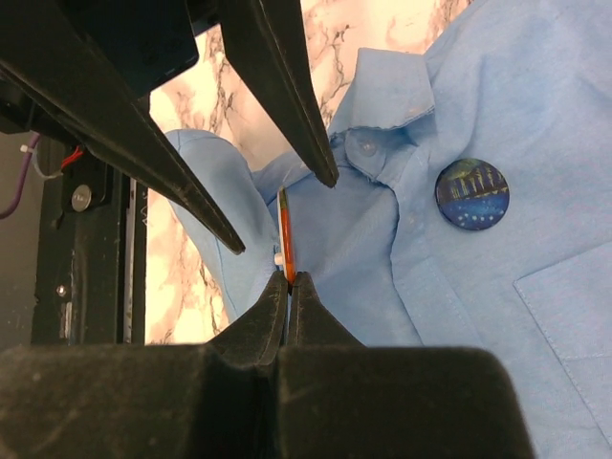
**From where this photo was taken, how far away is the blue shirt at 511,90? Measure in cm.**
about 22 centimeters

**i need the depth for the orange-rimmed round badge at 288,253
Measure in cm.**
about 14 centimeters

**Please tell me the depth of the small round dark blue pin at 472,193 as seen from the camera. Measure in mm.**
about 220 millimeters

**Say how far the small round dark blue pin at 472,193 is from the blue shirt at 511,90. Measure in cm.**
about 7 centimeters

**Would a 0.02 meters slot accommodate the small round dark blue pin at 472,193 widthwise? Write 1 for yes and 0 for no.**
0

